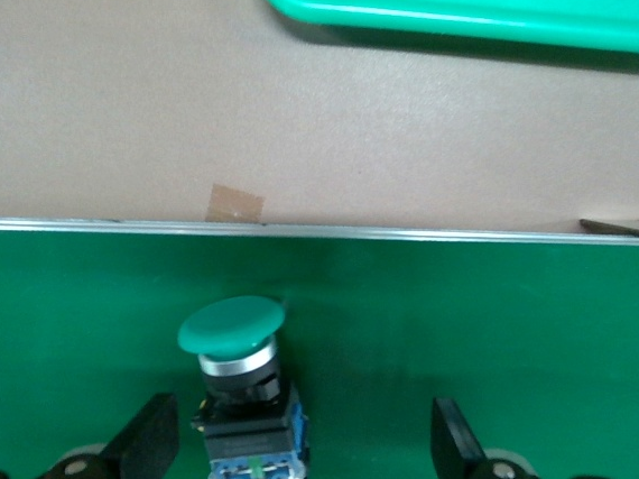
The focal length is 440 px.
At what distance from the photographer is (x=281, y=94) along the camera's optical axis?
0.23 metres

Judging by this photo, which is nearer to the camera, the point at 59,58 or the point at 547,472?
the point at 547,472

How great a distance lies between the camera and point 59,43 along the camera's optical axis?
0.766ft

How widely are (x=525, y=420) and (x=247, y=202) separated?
171mm

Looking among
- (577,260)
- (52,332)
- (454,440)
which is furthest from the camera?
(52,332)

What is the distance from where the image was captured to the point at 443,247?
16.7cm

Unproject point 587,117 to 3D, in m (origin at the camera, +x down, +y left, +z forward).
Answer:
(-0.064, -0.140, 0.221)

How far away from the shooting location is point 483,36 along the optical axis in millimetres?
196

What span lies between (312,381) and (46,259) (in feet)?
0.39

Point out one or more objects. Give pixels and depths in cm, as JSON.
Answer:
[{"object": "green-capped button", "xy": [246, 399], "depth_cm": 16.2}]

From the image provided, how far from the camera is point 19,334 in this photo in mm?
186

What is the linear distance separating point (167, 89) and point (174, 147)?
30 millimetres

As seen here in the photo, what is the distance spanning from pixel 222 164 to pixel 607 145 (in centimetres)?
20.5

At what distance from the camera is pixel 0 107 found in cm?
24.1

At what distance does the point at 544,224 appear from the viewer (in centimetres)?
23.1

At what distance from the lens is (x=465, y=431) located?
120 millimetres

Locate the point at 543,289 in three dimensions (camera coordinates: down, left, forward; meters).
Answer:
(0.020, -0.088, 0.167)

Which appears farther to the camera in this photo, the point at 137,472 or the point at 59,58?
the point at 59,58
